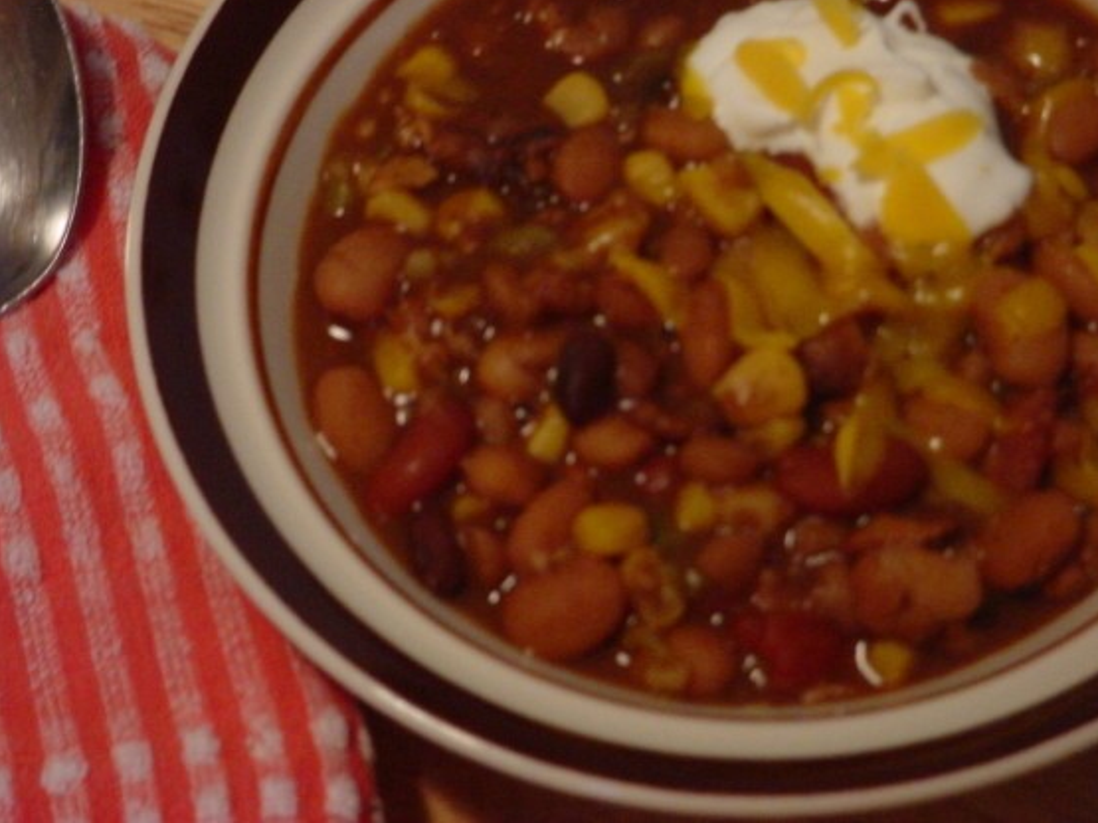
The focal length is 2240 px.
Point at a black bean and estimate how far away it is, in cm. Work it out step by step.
Position in the image: (586, 374)
Endpoints: (582, 422), (590, 327)
Span in the image = √((590 − 582)² + (422 − 327)²) = 95 px
Actual span ≈ 1.2 cm
Distance = focal length × actual span / span in the image = 2240 × 1.2 / 95 = 28.3 cm
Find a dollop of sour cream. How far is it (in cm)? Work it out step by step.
Position in the image: (861, 113)
Endpoints: (715, 26), (1019, 200)
Span in the image = √((1019 − 715)² + (200 − 26)²) = 350 px
Actual span ≈ 4.6 cm
Distance = focal length × actual span / span in the image = 2240 × 4.6 / 350 = 29.4 cm
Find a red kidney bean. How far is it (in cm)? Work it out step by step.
Position in the image: (827, 489)
Endpoints: (776, 481), (924, 477)
Span in the image = √((924 − 776)² + (481 − 477)²) = 148 px
Actual span ≈ 1.8 cm
Distance = focal length × actual span / span in the image = 2240 × 1.8 / 148 = 27.2 cm
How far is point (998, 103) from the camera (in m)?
0.298
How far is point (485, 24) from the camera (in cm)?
31.1
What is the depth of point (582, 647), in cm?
26.4
